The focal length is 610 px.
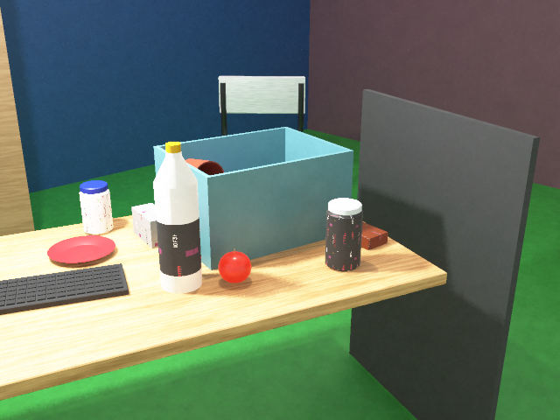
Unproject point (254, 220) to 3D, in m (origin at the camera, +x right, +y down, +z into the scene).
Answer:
(-0.059, 0.023, 1.391)

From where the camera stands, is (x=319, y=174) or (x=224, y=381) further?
(x=224, y=381)

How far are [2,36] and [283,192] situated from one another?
5.706ft

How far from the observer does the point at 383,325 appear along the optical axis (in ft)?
6.57

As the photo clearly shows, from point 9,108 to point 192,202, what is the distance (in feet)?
5.80

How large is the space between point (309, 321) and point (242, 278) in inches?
47.86

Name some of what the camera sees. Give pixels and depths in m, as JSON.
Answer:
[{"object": "plate", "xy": [81, 248], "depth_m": 1.464}, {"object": "bottle", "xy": [178, 223], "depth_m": 1.212}, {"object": "jar", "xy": [95, 207], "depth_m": 1.520}]

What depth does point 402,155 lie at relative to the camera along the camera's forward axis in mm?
1764

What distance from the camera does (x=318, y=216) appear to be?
1.50 metres

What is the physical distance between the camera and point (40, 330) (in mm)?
1136

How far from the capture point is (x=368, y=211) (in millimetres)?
1975

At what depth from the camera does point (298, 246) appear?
1490mm

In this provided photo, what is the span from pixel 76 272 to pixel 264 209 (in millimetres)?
437

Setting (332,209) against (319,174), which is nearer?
(332,209)

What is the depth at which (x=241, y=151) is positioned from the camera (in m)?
1.66

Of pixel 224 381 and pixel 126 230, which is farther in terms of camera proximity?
pixel 224 381

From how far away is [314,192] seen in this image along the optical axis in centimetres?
146.5

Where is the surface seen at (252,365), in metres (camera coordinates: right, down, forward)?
(-0.099, 0.557, 2.174)
